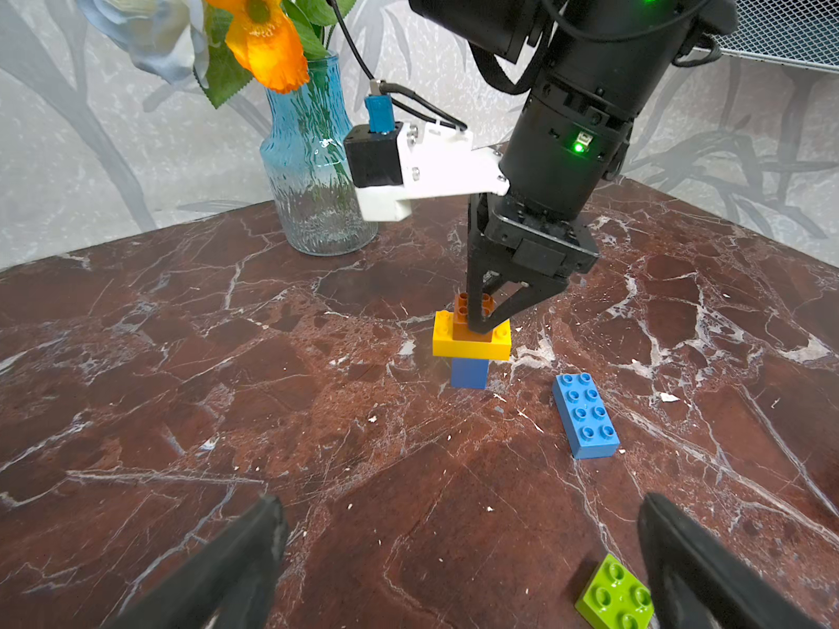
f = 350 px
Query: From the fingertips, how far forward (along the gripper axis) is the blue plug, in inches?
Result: ~6.3 in
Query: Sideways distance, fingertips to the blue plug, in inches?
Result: 1.8 in to the left
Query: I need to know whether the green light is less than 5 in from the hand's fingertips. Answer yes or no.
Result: no
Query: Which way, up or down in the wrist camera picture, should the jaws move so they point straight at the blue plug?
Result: up
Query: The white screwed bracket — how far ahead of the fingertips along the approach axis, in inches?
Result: ~6.0 in
